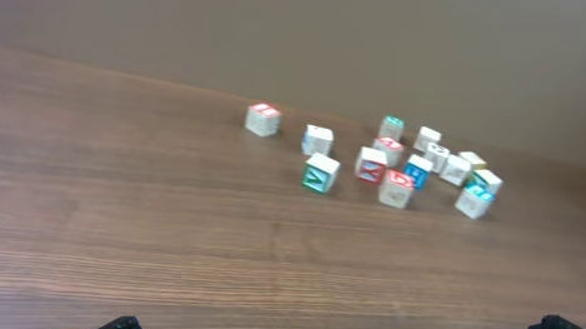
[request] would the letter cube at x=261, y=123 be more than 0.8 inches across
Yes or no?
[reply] Yes
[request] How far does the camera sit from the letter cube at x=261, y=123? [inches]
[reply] The camera sees the letter cube at x=261, y=123 at a depth of 20.1 inches.
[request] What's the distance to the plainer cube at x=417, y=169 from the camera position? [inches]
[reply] The depth of the plainer cube at x=417, y=169 is 20.3 inches.
